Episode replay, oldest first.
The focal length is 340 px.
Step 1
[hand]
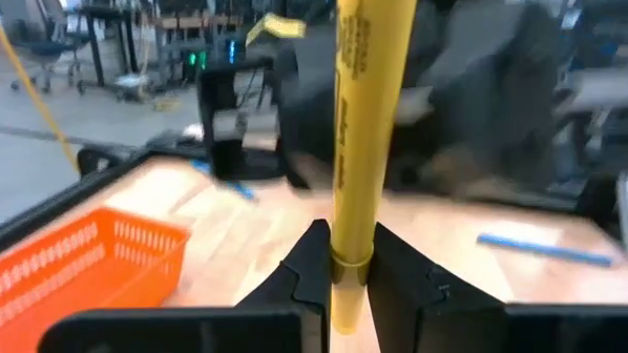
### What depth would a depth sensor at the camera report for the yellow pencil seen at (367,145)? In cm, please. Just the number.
6.0

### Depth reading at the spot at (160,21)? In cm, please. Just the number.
449.5

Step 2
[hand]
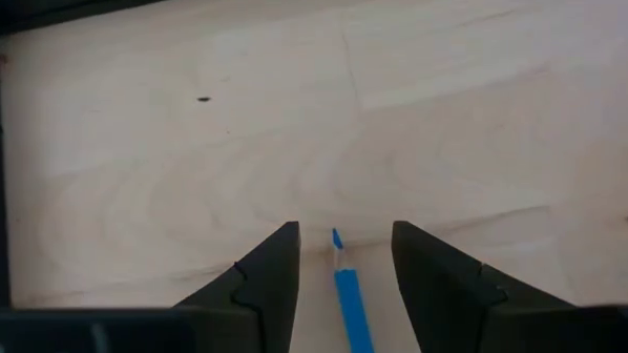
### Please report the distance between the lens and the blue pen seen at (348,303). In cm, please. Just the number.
11.9

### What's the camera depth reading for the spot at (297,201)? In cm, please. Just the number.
12.7

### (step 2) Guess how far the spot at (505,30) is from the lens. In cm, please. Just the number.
13.2

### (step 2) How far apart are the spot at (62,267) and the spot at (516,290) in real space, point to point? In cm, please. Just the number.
15.1

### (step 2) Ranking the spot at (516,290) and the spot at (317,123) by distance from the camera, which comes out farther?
spot at (317,123)

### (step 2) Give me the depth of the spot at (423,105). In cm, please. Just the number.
12.9

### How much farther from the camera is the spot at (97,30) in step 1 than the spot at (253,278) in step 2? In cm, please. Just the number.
405.1

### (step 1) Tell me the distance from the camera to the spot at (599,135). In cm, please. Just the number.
12.2

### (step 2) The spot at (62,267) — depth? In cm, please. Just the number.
13.0

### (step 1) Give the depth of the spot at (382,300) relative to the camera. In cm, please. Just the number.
8.2

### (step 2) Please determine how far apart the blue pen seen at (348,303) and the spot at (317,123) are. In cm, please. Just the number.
6.7

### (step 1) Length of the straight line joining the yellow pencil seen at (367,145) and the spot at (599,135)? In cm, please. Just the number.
11.4

